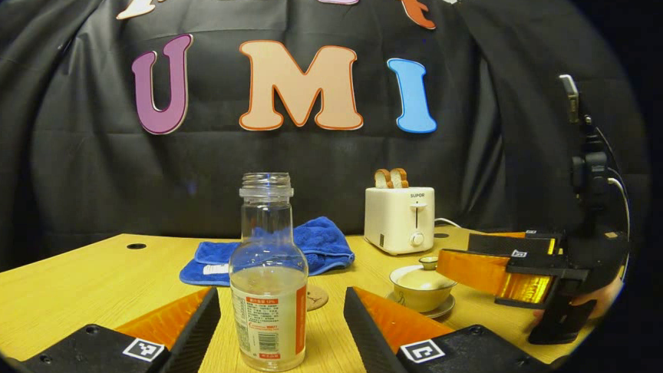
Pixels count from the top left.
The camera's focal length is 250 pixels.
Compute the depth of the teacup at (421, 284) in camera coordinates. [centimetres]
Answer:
23.1 centimetres
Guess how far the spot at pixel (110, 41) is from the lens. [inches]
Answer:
17.5 inches
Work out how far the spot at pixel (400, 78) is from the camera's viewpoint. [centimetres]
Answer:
71.4 centimetres
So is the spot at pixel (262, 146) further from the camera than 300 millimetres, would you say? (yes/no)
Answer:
Yes
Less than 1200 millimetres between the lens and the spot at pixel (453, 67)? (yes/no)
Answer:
Yes
